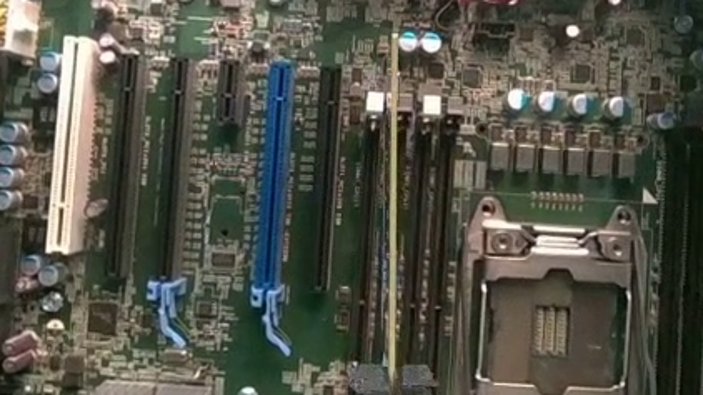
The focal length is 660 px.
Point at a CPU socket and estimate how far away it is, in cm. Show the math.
Pixel: (552, 362)
Edge pixels: (457, 318), (638, 332)
Size in the image = √((638 − 457)² + (332 − 318)²) = 182 px
True size ≈ 7.4 cm
Distance = focal length × true size ÷ size in the image = 660 × 7.4 ÷ 182 = 26.8 cm
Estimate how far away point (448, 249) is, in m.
0.268
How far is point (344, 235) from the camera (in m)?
0.271
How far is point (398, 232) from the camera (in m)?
0.269
